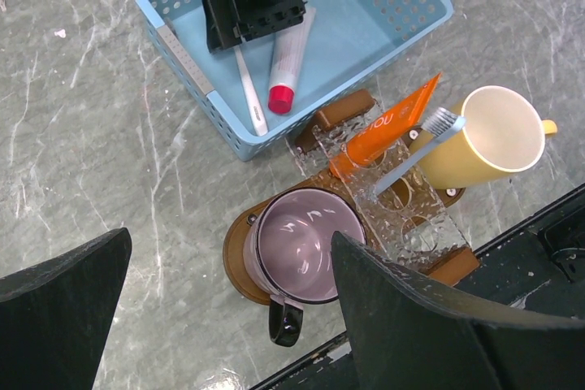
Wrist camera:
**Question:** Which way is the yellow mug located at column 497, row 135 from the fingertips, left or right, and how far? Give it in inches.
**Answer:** right 9.8

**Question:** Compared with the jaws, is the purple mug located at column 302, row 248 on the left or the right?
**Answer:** right

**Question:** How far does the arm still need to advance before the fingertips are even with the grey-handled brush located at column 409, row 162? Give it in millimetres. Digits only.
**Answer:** 104

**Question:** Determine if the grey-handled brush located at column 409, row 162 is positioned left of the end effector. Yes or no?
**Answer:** No.

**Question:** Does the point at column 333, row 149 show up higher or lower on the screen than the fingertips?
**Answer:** Higher.

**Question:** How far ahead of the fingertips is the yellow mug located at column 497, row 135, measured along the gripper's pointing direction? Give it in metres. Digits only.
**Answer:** 0.180

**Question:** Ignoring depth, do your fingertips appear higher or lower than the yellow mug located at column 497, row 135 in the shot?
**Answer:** Lower.

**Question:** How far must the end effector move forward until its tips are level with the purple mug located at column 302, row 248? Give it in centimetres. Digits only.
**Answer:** 10.0

